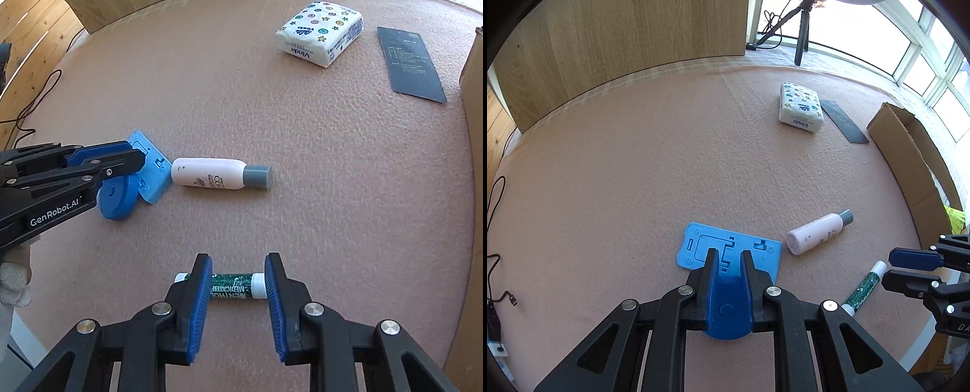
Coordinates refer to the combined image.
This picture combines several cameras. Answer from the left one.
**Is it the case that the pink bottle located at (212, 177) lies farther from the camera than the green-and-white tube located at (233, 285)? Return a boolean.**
True

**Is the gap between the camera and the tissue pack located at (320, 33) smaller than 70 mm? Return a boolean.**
False

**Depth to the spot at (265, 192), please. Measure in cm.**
Around 17.3 cm.

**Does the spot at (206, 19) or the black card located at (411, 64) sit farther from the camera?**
The spot at (206, 19).

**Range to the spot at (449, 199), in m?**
Around 0.128 m.

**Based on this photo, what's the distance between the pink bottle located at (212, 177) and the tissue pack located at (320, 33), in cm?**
Around 15.0 cm.

